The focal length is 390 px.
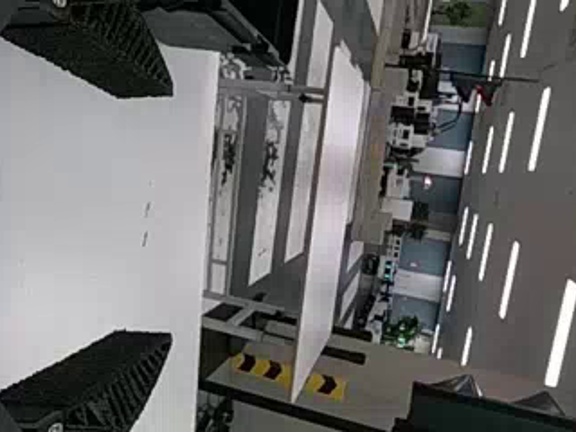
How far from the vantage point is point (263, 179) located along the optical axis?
2.74 meters

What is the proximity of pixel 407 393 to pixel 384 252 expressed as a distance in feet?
32.63

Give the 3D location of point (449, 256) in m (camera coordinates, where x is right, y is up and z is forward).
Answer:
(5.349, -1.344, 12.540)

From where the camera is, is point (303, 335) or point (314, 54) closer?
point (303, 335)

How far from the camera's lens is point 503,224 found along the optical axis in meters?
7.15

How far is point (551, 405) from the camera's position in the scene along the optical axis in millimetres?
1688

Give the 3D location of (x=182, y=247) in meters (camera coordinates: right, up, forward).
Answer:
(-0.146, -0.044, 0.561)

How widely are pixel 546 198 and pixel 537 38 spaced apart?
3839 millimetres

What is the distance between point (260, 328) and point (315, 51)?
2.35 m

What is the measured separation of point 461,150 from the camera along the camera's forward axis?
1235.0 cm

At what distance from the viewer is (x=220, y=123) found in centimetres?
202.7

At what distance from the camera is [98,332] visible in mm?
436

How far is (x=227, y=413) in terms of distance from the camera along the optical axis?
8.715 feet

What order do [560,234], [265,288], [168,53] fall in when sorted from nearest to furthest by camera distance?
[168,53] → [265,288] → [560,234]

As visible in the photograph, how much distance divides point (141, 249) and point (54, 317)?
4.72 inches

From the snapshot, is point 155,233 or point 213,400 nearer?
point 155,233

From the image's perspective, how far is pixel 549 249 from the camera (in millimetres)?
4517

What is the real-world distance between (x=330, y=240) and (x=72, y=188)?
1198 mm

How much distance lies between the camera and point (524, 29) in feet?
25.59

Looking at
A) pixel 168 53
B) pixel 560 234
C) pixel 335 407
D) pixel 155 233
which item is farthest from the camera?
pixel 560 234

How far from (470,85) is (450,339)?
725.5 cm

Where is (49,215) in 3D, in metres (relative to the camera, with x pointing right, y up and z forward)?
(-0.208, 0.001, 0.359)

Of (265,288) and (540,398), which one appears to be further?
(265,288)
